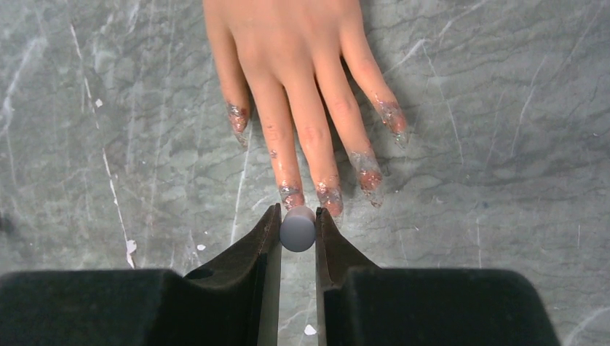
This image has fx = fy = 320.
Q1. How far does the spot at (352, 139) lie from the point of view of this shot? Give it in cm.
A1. 17.0 centimeters.

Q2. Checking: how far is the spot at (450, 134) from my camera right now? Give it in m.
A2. 0.168 meters.

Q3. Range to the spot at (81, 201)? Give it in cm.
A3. 29.7 centimeters.

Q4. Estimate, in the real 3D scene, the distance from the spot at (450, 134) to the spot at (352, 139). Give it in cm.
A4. 5.3 centimeters.

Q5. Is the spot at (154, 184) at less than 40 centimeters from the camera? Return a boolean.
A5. True

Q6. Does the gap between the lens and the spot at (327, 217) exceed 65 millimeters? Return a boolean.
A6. True

